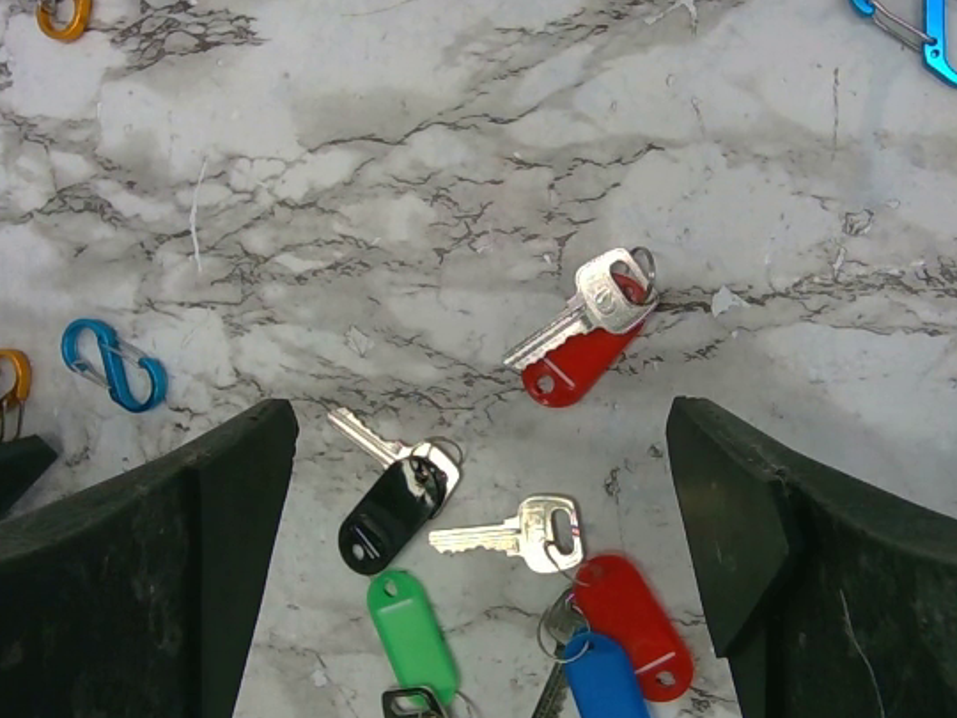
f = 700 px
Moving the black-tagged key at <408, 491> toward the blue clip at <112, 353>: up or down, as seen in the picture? up
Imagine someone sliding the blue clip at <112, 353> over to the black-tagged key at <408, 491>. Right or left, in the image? right
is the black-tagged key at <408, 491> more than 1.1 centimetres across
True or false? true
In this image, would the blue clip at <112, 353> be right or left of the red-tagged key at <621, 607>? left
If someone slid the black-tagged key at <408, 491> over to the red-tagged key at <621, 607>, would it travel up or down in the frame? down
